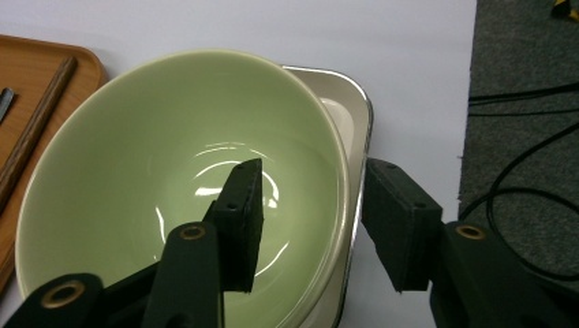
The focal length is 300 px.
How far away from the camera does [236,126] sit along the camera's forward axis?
15.1 cm

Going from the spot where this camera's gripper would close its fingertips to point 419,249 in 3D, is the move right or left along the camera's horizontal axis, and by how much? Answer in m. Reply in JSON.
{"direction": "right", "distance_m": 0.023}

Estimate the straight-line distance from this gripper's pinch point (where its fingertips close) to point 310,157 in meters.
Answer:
0.02

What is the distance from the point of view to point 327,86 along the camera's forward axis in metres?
0.17

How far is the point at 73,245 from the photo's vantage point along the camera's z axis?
119 mm

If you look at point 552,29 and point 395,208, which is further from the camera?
point 552,29

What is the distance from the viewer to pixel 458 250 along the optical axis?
0.06 metres

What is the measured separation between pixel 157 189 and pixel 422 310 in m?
0.15

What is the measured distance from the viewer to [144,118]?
13.8 cm

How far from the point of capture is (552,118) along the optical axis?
2.594 feet

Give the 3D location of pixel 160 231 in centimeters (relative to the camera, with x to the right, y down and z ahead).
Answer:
(-6.8, 3.6, 15.6)

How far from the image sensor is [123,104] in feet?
0.42

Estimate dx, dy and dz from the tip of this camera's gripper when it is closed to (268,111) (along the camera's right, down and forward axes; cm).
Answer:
(-1.8, -3.0, 2.3)

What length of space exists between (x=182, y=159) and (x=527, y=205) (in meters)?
0.87

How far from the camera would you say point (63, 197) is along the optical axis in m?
0.12

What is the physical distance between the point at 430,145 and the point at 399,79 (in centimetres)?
4.6

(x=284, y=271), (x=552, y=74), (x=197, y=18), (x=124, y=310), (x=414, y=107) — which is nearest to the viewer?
(x=124, y=310)

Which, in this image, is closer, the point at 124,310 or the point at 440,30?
the point at 124,310

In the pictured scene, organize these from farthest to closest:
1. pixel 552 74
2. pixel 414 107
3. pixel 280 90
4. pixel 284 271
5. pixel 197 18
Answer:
pixel 552 74
pixel 197 18
pixel 414 107
pixel 284 271
pixel 280 90

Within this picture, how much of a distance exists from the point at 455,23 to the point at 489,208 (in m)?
0.70

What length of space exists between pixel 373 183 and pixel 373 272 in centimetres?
7.4

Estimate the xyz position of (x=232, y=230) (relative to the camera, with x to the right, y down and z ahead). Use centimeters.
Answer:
(-1.4, 1.6, 7.2)

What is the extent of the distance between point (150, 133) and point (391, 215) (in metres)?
0.12

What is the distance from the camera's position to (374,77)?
0.603ft

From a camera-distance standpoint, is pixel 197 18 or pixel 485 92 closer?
pixel 197 18

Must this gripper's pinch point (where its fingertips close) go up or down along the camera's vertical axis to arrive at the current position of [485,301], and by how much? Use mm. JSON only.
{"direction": "down", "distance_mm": 17}

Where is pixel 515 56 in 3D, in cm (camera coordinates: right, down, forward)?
(66.5, -31.3, 86.2)
